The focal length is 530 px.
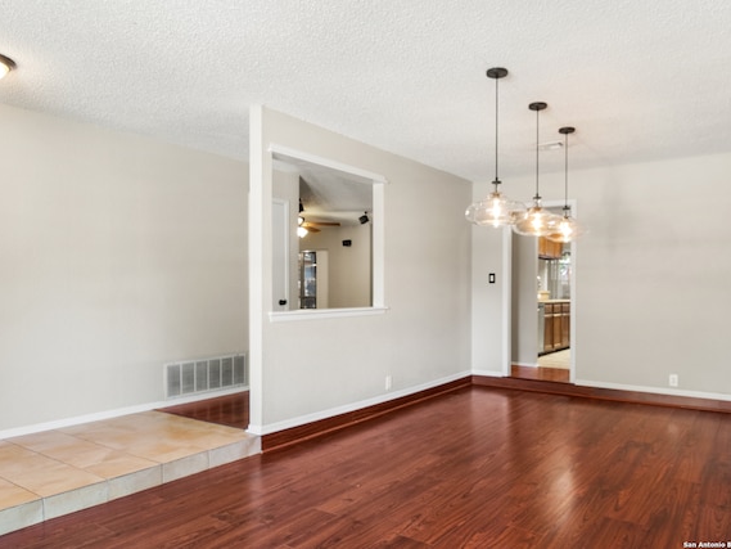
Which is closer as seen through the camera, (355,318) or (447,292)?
(355,318)

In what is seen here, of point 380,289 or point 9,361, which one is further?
point 380,289

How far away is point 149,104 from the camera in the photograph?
4019mm

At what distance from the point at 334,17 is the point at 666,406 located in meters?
5.06

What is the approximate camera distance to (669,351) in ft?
18.1

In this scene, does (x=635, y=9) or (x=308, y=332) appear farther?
(x=308, y=332)

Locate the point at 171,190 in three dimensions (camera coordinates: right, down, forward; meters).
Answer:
(-1.84, -0.79, 5.06)

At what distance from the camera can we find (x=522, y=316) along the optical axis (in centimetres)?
732

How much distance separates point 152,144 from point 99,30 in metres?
2.11

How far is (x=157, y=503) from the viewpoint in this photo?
3.05 metres

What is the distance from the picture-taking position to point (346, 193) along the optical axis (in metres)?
7.49

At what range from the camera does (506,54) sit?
3.09 meters

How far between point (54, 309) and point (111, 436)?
1128 millimetres

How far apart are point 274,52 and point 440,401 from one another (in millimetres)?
3974

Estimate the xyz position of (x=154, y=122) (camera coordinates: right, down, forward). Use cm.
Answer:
(-176, -127, 445)

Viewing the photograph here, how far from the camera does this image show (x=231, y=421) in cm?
438

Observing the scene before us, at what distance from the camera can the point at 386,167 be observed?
5.35 m

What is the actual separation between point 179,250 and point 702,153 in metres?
5.34

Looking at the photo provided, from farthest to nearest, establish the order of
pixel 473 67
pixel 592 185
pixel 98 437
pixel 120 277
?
pixel 592 185, pixel 120 277, pixel 98 437, pixel 473 67

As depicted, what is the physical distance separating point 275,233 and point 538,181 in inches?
128

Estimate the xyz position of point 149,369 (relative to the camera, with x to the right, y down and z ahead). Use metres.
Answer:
(-1.96, 0.87, 4.85)

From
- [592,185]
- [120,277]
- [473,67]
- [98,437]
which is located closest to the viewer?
[473,67]

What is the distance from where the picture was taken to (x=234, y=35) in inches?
114
